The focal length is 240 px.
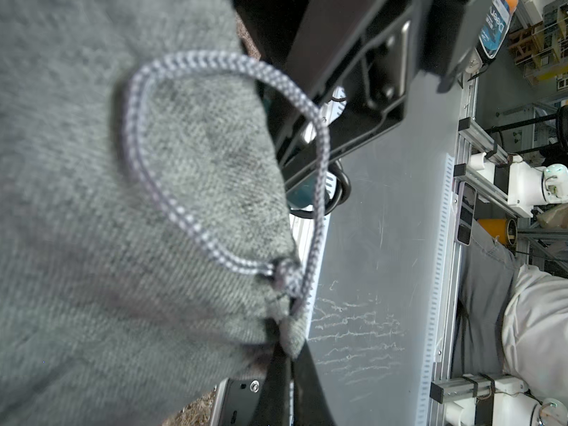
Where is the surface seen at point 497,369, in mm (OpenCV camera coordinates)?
(671, 457, 726)

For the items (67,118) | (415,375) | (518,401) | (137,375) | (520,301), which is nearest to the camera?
(67,118)

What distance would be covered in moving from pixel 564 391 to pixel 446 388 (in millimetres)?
405

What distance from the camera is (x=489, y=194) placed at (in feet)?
2.234

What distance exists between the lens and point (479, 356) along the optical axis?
723 mm

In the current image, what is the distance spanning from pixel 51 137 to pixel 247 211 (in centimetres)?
3.8

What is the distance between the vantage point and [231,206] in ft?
0.191

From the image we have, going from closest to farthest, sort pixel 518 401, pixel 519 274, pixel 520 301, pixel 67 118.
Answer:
1. pixel 67 118
2. pixel 518 401
3. pixel 520 301
4. pixel 519 274

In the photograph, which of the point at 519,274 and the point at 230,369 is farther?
the point at 519,274

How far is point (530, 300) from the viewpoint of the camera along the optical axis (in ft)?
2.331

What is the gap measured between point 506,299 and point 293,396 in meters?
1.033

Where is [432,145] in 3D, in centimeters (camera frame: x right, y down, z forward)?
(36.1, -15.3, 56.6)

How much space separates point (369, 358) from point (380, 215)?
10.05 inches

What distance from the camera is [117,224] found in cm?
4.9

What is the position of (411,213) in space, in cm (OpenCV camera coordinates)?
(28.4, 0.2, 52.0)

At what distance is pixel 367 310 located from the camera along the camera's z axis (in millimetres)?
446

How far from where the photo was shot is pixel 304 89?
0.061 metres

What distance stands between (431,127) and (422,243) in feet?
0.861

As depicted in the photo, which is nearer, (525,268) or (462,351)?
(462,351)

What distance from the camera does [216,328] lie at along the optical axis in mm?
73

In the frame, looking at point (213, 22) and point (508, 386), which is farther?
point (508, 386)

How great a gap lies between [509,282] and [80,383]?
108.4cm

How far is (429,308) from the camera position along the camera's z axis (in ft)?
1.783
